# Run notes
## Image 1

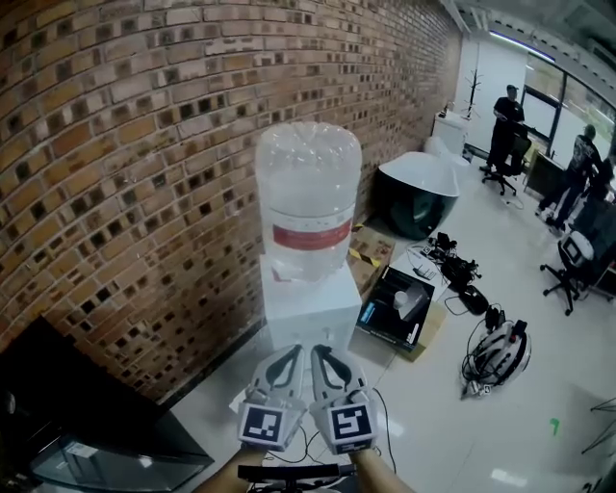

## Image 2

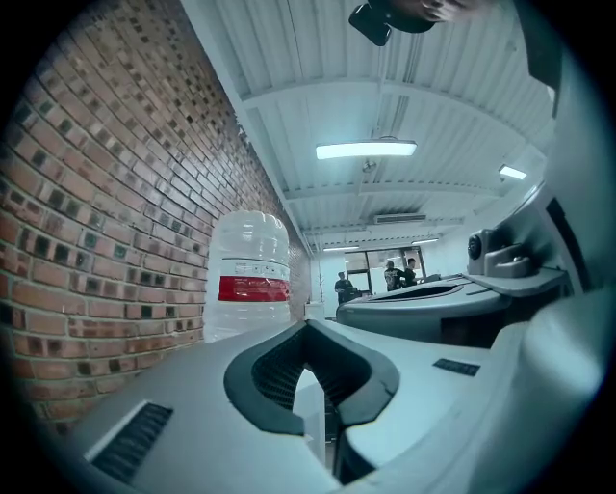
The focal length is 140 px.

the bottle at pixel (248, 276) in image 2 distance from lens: 0.31 metres.
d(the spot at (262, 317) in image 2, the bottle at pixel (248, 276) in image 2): 0.10 metres.
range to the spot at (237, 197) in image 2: 1.01 metres.
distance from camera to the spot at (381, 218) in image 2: 3.36 metres.
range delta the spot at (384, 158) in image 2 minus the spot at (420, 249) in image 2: -2.40 metres.
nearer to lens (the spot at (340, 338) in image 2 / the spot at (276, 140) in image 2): The spot at (340, 338) in image 2.
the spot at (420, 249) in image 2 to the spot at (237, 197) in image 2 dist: 5.59 metres.
